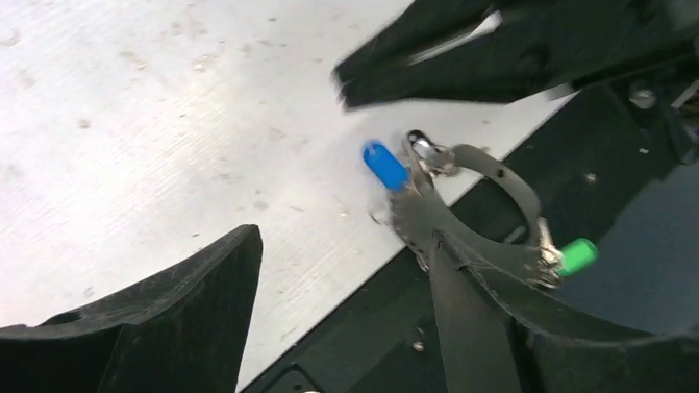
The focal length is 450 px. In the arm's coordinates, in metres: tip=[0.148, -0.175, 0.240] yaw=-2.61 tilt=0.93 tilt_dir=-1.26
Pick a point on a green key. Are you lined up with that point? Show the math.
Green key: at (577, 256)
Going straight down, the gripper lands at: (277, 208)
Error right in the image: about 0.287 m
Error up in the image: about -0.049 m
Image right, in the arm's axes = (cos(yaw), sin(yaw)) = (cos(-2.61), sin(-2.61)) = (-0.862, -0.507)
Image up, in the arm's axes = (-sin(yaw), cos(yaw)) = (0.507, -0.862)
Move = error right * image right + error up * image up = 0.287 * (-0.862, -0.507) + (-0.049) * (0.507, -0.862) = (-0.272, -0.103) m
Target = tip + move = (0.148, -0.175) + (-0.272, -0.103) = (-0.124, -0.278) m
Distance to move = sqrt((-0.272)^2 + (-0.103)^2) = 0.291 m
Lined up (within 0.02 m)? 0.291 >= 0.02, so no
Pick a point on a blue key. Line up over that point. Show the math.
Blue key: at (384, 164)
Going straight down, the gripper lands at: (277, 208)
Error right in the image: about 0.088 m
Error up in the image: about 0.037 m
Image right, in the arm's axes = (cos(yaw), sin(yaw)) = (cos(-2.61), sin(-2.61)) = (-0.862, -0.507)
Image up, in the arm's axes = (-sin(yaw), cos(yaw)) = (0.507, -0.862)
Move = error right * image right + error up * image up = 0.088 * (-0.862, -0.507) + 0.037 * (0.507, -0.862) = (-0.057, -0.077) m
Target = tip + move = (0.148, -0.175) + (-0.057, -0.077) = (0.091, -0.252) m
Distance to move = sqrt((-0.057)^2 + (-0.077)^2) = 0.096 m
Already lined up (within 0.02 m)? 0.096 >= 0.02, so no
